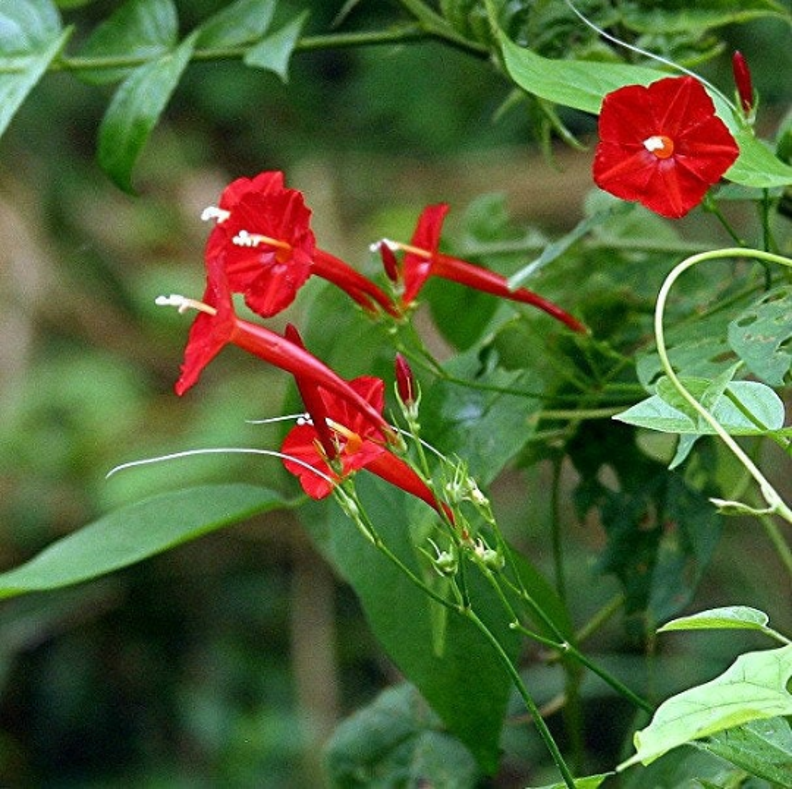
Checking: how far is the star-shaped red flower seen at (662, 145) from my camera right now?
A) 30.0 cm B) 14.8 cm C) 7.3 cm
A
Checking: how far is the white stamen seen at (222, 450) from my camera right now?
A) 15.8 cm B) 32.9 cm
B
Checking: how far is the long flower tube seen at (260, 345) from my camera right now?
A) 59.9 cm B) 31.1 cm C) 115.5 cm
B
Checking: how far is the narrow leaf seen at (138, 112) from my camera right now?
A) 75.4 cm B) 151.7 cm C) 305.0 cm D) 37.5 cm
D
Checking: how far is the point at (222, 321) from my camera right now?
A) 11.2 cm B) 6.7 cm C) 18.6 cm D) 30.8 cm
D
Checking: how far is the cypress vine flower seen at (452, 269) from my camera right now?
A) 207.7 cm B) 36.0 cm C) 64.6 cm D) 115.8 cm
B
